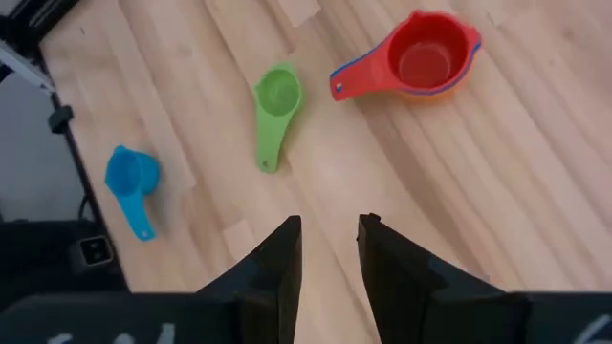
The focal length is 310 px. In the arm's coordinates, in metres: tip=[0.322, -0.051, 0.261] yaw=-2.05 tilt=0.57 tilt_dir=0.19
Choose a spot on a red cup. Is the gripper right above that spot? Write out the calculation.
Red cup: pixel (417, 63)
Where the gripper would land: (399, 207)
Offset right in the picture ~ 0.024 m
Offset up in the picture ~ 0.159 m
Picture right, in the arm's axes = (cos(yaw), sin(yaw)) = (cos(-2.05), sin(-2.05)) = (-0.461, -0.887)
Picture up, in the arm's axes = (-sin(yaw), cos(yaw)) = (0.887, -0.461)
Move = offset right * picture right + offset up * picture up = 0.024 * (-0.461, -0.887) + 0.159 * (0.887, -0.461) = (0.130, -0.095) m
Goal = tip + move = (0.322, -0.051) + (0.130, -0.095) = (0.452, -0.146) m
Length of the move = sqrt(0.130**2 + (-0.095)**2) = 0.161 m
Lined up (within 0.02 m)? 0.161 >= 0.02, so no
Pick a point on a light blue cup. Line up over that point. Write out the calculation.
Light blue cup: pixel (132, 167)
Where the gripper would land: (399, 207)
Offset right in the picture ~ -0.378 m
Offset up in the picture ~ 0.056 m
Picture right, in the arm's axes = (cos(yaw), sin(yaw)) = (cos(-2.05), sin(-2.05)) = (-0.461, -0.887)
Picture up, in the arm's axes = (-sin(yaw), cos(yaw)) = (0.887, -0.461)
Move = offset right * picture right + offset up * picture up = -0.378 * (-0.461, -0.887) + 0.056 * (0.887, -0.461) = (0.224, 0.309) m
Goal = tip + move = (0.322, -0.051) + (0.224, 0.309) = (0.546, 0.258) m
Length of the move = sqrt(0.224**2 + 0.309**2) = 0.382 m
Lined up already (within 0.02 m)? 0.382 >= 0.02, so no
